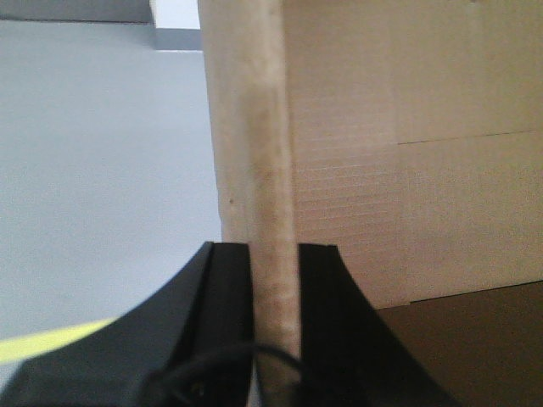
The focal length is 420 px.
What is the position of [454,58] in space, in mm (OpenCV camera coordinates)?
(151, -99, 328)

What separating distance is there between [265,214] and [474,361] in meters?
0.260

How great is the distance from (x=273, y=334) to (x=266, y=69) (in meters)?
0.054

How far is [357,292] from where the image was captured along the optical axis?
92 mm

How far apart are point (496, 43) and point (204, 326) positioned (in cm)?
35.8

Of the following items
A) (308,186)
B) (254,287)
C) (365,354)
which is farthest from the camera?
(308,186)

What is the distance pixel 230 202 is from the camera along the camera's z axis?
140 millimetres

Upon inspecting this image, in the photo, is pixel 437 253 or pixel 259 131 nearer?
pixel 259 131

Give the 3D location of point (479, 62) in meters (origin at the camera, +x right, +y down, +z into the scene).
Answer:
(0.176, -0.099, 0.338)

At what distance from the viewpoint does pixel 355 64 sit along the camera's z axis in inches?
11.80

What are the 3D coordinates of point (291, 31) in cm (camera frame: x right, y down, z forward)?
(2.1, -11.1, 30.4)

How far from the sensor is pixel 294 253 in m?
0.092

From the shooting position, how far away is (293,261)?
0.092 meters

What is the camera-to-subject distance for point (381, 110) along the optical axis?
0.318 metres

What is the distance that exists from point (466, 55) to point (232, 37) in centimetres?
29.8

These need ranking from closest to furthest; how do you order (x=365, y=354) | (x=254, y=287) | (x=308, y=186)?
1. (x=365, y=354)
2. (x=254, y=287)
3. (x=308, y=186)

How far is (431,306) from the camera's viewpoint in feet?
1.090

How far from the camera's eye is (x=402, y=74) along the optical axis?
322mm

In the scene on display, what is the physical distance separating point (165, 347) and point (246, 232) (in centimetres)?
4.4

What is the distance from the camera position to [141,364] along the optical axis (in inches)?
2.47

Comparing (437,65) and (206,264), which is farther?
(437,65)

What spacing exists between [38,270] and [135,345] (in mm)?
1371

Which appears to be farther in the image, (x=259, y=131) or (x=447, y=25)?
(x=447, y=25)
